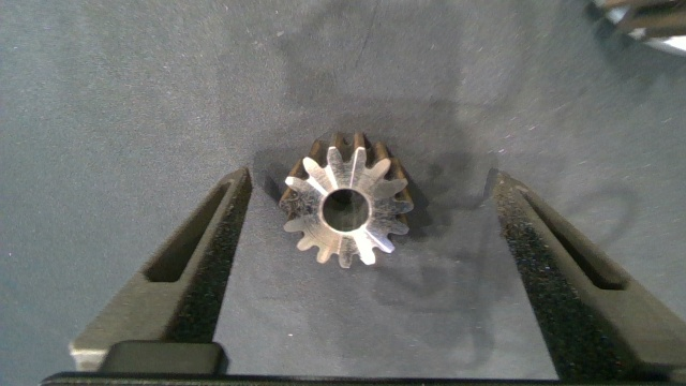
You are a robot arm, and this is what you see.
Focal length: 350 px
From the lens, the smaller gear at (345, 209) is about 12.0 centimetres away.
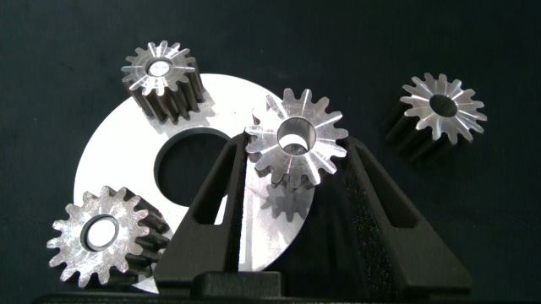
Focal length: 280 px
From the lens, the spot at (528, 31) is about 23.1 centimetres away.
